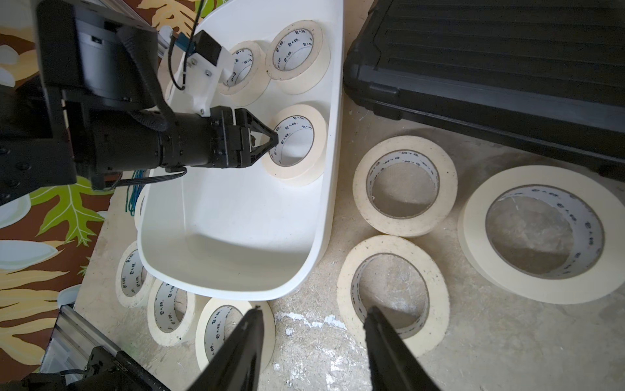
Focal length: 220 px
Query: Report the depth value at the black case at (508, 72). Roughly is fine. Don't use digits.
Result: two hundred four millimetres
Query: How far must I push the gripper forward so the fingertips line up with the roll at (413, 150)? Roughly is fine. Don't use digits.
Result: one hundred ninety-five millimetres
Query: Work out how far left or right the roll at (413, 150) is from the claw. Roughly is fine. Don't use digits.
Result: one hundred twenty-one millimetres to the right
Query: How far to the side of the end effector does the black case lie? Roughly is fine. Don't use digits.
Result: one hundred eighty-three millimetres to the right
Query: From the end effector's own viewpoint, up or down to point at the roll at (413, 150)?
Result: up
